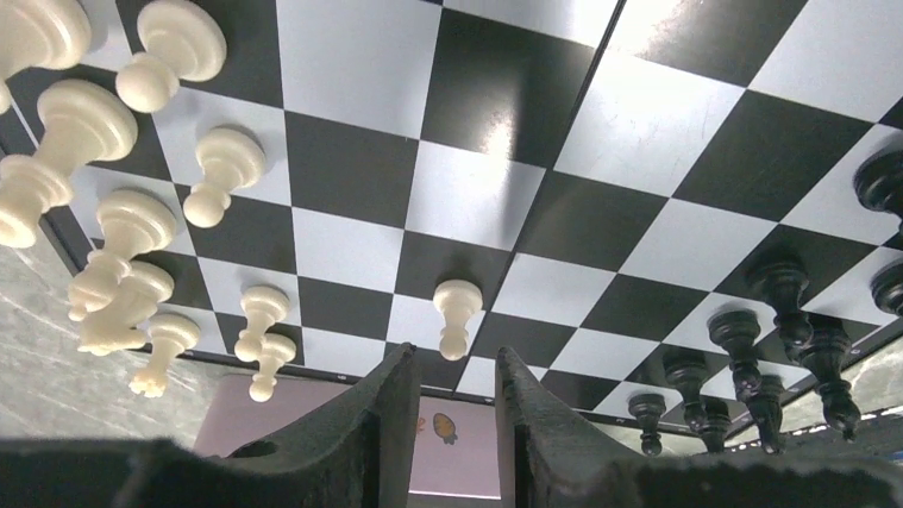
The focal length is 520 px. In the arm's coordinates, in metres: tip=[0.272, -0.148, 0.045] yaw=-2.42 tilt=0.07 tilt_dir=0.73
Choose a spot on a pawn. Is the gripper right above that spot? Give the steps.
Pawn: at (229, 151)
Spot straight below the gripper: (462, 299)
Gap right in the image ~ -0.055 m
Gap up in the image ~ 0.054 m
Image right, in the arm's axes = (cos(yaw), sin(yaw)) = (cos(-2.42), sin(-2.42)) = (-0.751, -0.661)
Image up, in the arm's axes = (-sin(yaw), cos(yaw)) = (0.661, -0.751)
Move = gap right * image right + gap up * image up = -0.055 * (-0.751, -0.661) + 0.054 * (0.661, -0.751) = (0.077, -0.004) m
New position = tip + move = (0.272, -0.148) + (0.077, -0.004) = (0.349, -0.152) m
Distance to move = sqrt(0.077**2 + (-0.004)**2) = 0.077 m
Lined up (within 0.02 m)? 0.077 >= 0.02, so no
